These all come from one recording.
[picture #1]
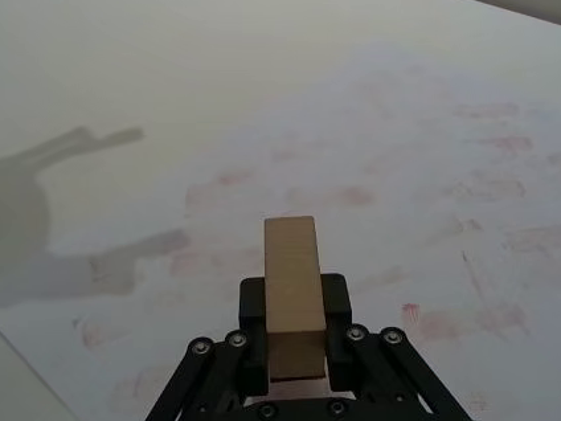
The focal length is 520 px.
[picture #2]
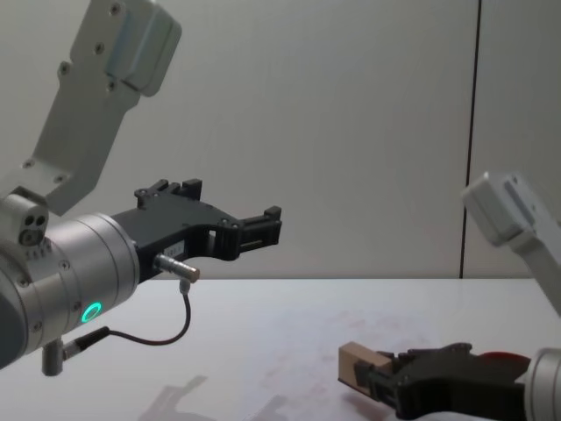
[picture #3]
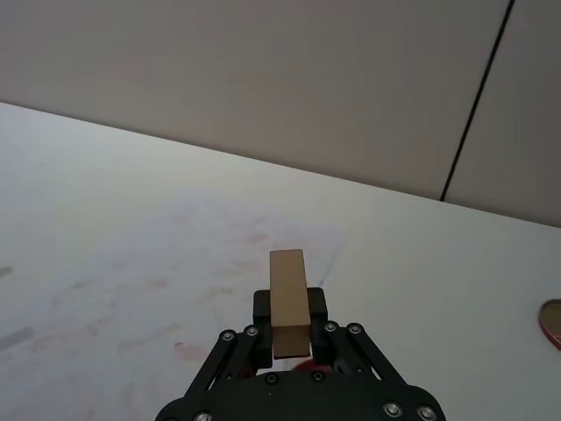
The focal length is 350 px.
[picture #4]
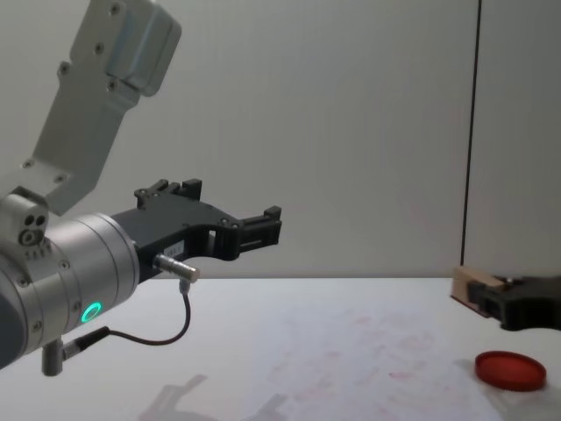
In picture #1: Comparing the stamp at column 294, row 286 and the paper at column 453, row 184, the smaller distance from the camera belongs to the stamp.
